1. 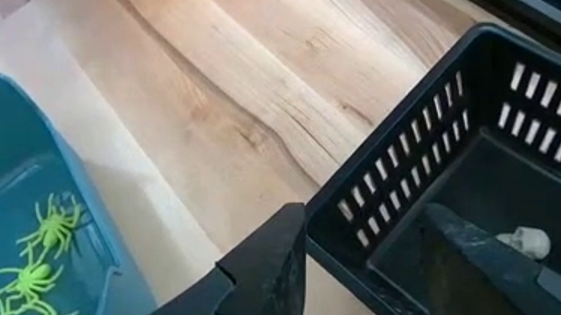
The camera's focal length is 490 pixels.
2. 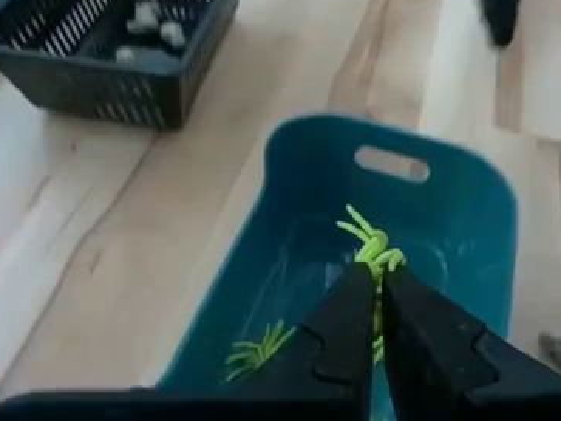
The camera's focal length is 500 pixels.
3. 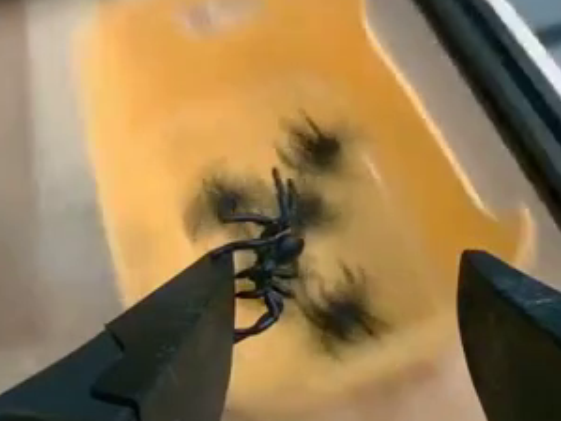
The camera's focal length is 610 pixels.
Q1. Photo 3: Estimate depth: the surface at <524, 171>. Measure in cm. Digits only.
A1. 23.0

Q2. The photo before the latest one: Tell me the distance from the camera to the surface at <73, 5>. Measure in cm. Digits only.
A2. 32.3

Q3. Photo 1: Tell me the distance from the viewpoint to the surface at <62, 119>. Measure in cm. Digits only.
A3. 29.2

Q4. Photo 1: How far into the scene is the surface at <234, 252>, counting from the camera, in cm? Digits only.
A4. 8.2

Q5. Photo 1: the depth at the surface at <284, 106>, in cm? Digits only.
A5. 25.5

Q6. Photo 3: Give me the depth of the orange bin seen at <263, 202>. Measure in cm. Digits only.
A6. 22.7

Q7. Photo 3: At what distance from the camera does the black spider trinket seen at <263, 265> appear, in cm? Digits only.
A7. 21.2

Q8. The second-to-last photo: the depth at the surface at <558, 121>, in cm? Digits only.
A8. 29.4

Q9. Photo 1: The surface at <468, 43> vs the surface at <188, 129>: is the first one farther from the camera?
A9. no

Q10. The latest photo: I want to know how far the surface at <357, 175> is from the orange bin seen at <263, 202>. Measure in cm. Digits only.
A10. 3.7

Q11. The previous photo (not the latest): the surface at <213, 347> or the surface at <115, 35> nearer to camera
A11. surface at <213, 347>

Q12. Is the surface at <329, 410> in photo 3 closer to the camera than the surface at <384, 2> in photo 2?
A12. yes

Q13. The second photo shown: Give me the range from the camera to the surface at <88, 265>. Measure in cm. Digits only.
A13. 24.0

